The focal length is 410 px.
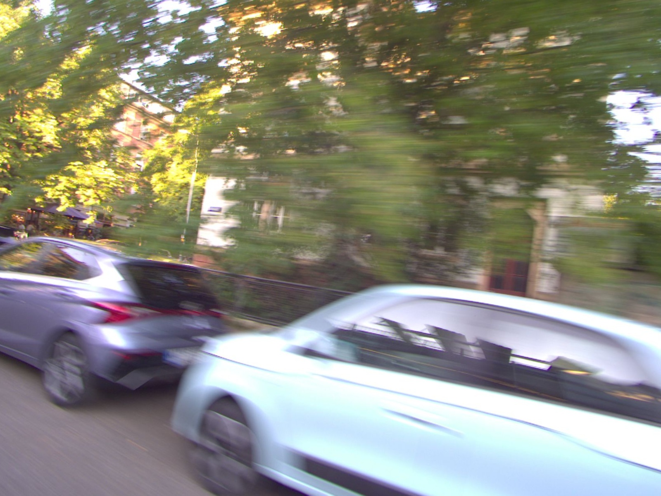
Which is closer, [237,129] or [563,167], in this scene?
[237,129]

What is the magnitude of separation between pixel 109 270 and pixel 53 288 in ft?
2.44

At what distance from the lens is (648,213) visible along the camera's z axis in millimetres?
3726

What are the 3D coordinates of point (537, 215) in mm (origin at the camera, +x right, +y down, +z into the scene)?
(2074, -308, 4212)

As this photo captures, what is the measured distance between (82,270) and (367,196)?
2.86m

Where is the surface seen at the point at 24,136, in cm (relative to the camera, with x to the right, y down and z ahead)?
(-2011, -708, 2610)

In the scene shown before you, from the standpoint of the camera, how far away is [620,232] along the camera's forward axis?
367cm

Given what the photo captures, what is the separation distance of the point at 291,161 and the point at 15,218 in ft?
100

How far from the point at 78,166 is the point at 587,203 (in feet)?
18.2

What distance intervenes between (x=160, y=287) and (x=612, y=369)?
143 inches

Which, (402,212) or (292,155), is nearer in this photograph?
(402,212)

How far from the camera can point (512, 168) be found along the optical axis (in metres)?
4.53

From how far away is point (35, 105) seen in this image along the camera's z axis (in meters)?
6.33

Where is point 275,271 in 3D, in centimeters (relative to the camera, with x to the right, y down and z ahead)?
(-41, 17, 301)

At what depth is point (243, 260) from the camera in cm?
304

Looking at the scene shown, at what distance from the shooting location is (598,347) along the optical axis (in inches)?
81.8

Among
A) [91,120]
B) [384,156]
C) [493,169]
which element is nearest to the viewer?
[384,156]

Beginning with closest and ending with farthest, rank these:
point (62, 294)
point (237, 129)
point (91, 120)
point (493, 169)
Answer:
point (237, 129) → point (62, 294) → point (493, 169) → point (91, 120)

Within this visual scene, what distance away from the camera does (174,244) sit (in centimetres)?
319

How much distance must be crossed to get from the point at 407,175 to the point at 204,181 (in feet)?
5.00

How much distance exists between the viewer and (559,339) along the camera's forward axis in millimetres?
2101

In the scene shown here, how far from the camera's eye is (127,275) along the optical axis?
3573mm

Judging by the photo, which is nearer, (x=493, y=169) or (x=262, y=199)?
(x=262, y=199)
